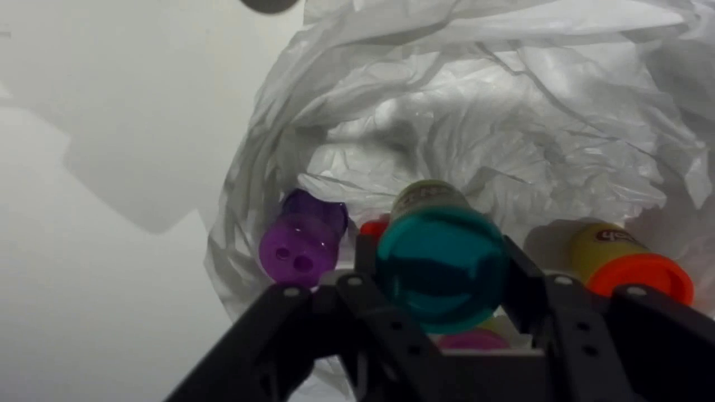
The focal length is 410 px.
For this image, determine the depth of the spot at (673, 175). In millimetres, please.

Roughly 225 millimetres from the viewpoint.

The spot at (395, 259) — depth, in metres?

About 0.145 metres from the camera.

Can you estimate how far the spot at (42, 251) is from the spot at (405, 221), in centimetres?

It comes to 33.7 centimetres.

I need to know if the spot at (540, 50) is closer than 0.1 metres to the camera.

no

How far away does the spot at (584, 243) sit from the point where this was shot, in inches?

Somewhere near 9.6 inches.

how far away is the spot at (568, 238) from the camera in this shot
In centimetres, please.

Around 25.9 centimetres.

